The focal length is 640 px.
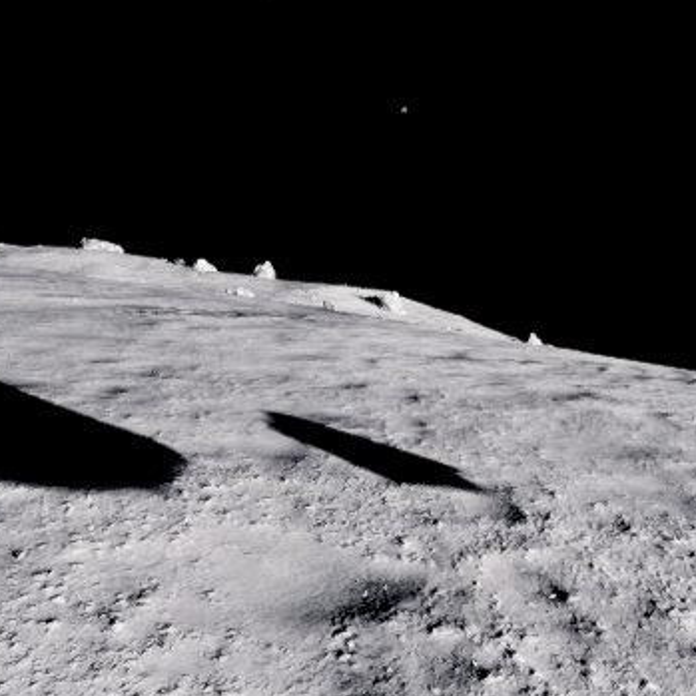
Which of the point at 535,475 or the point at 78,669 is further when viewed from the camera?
the point at 535,475

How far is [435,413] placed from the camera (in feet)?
31.3

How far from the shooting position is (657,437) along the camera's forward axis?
9896 mm

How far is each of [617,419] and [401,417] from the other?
12.7 ft

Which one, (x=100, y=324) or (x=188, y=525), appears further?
(x=100, y=324)

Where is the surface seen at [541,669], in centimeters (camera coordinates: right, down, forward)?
(106, 182, 384)

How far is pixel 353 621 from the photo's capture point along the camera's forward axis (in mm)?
3931

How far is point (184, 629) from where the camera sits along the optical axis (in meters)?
3.51

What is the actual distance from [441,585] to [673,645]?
141 centimetres

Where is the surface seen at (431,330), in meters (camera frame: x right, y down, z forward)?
(2.82, -0.63, 23.42)

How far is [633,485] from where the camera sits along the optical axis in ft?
24.6

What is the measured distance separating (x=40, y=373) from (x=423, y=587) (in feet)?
21.2

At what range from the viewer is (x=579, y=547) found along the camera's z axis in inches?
222

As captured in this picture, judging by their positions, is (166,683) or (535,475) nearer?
(166,683)

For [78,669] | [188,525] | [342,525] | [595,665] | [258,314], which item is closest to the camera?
[78,669]

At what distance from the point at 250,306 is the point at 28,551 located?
53.6 feet

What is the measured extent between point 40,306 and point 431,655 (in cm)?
1410

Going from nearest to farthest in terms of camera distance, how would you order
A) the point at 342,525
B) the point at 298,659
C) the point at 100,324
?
the point at 298,659 < the point at 342,525 < the point at 100,324

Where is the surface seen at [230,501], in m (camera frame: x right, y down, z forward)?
(-1.01, 1.29, 5.29)

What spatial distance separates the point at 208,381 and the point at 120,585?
5958 millimetres

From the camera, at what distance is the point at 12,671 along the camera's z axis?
2.92 metres

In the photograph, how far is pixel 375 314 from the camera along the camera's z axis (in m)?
80.9

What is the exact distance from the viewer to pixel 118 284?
76.5 feet
